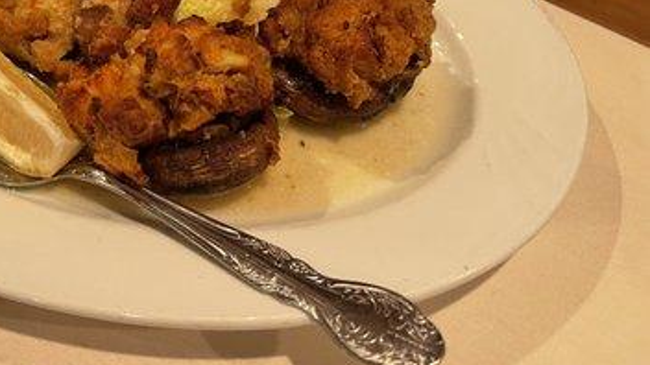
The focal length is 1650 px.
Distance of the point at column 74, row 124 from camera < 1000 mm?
yep
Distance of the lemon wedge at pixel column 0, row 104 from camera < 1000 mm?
yep
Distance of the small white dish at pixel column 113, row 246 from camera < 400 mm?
nope
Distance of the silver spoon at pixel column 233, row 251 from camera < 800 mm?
yep
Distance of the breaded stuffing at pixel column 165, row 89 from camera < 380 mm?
nope
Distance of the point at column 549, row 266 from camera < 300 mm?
nope
